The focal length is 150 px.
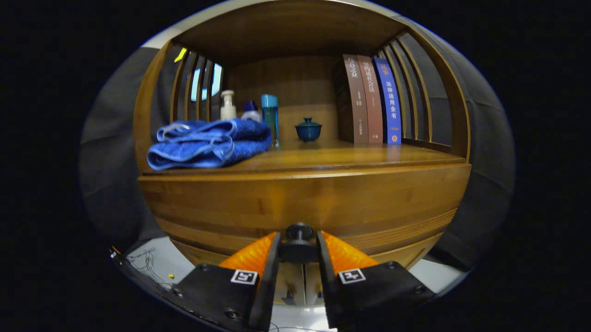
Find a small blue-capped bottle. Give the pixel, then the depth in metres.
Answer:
(250, 110), 0.348 metres

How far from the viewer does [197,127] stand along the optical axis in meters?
0.205

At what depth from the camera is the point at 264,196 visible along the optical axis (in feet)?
0.437

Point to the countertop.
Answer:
[351, 157]

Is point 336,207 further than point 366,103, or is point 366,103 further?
point 366,103

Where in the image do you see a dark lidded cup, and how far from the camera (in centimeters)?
(309,129), 35.5 centimeters

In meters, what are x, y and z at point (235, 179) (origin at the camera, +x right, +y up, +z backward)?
(-0.059, -0.008, -0.131)

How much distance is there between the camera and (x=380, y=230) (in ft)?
0.472

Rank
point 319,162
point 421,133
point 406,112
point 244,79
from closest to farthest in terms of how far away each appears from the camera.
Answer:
point 319,162 → point 421,133 → point 406,112 → point 244,79

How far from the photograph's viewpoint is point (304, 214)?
0.448ft

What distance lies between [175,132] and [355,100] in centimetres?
35.4

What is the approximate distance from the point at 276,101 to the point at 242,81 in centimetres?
23.4

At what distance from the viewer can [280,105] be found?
0.439 metres

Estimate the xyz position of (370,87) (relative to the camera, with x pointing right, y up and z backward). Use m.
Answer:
(0.166, 0.223, -0.267)

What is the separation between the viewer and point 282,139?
47.6 centimetres

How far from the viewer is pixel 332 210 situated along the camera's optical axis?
0.135 meters

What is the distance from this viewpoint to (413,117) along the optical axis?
0.828ft

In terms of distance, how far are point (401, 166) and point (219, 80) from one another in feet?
1.937

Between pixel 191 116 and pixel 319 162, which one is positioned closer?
pixel 319 162

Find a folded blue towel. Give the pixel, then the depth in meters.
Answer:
[207,143], 0.159 meters

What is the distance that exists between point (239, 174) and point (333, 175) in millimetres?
89

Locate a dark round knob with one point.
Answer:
(299, 240)

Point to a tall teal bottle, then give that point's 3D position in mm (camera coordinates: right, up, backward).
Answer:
(270,117), at (-67, 146, -328)
